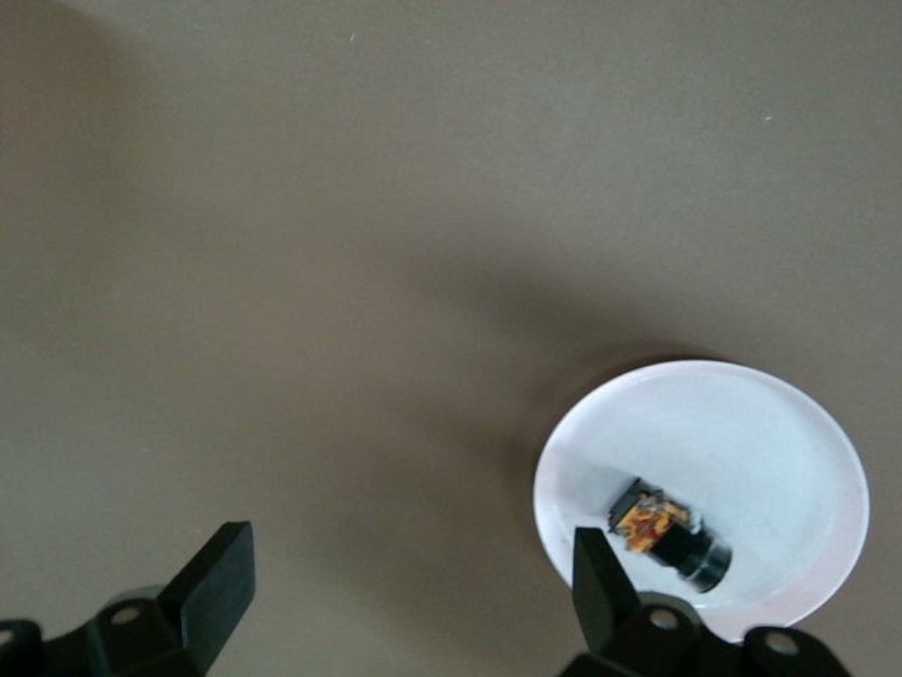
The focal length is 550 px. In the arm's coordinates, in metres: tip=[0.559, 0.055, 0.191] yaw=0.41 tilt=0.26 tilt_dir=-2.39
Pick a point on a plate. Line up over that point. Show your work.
Plate: pixel (725, 436)
Going straight down, the gripper lands at: (508, 373)
Offset right in the picture ≈ 0.130 m
Offset up in the picture ≈ -0.030 m
Picture right, in the arm's axes = (cos(yaw), sin(yaw)) = (cos(0.41), sin(0.41)) = (0.917, 0.399)
Picture up, in the arm's axes = (-sin(yaw), cos(yaw)) = (-0.399, 0.917)
Move = offset right · picture right + offset up · picture up = 0.130 · (0.917, 0.399) + (-0.030) · (-0.399, 0.917) = (0.131, 0.024) m
Target = tip + move = (0.559, 0.055) + (0.131, 0.024) = (0.690, 0.079) m
Length of the move = √(0.131² + 0.024²) = 0.133 m
Lined up before the move (within 0.02 m)? 0.133 ≥ 0.02, so no
